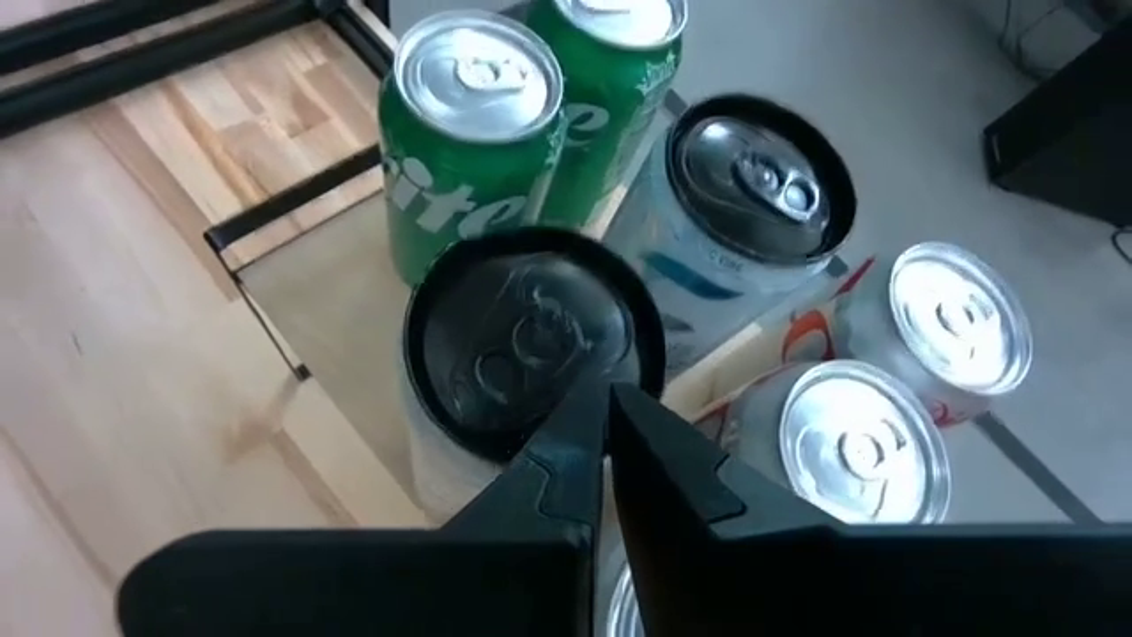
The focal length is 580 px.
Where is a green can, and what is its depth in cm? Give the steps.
Location: (469, 105)
Edges: (383, 152), (563, 138)
Size in pixels = sqrt((563 - 383)^2 + (152 - 138)^2) = 181 px
Real size: about 6.0 cm
Distance = focal length * real size / size in pixels = 580 * 6.0 / 181 = 19.2 cm
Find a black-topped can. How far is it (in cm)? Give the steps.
Location: (733, 222)
Edges: (666, 136), (781, 299)
Size in pixels = sqrt((781 - 666)^2 + (299 - 136)^2) = 199 px
Real size: about 5.3 cm
Distance = focal length * real size / size in pixels = 580 * 5.3 / 199 = 15.4 cm
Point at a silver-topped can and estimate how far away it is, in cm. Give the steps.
Location: (929, 319)
Edges: (867, 275), (1017, 383)
Size in pixels = sqrt((1017 - 867)^2 + (383 - 275)^2) = 185 px
Real size: about 5.8 cm
Distance = focal length * real size / size in pixels = 580 * 5.8 / 185 = 18.2 cm
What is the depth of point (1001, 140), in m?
1.916
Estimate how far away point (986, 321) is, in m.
0.192
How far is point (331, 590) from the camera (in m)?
0.034
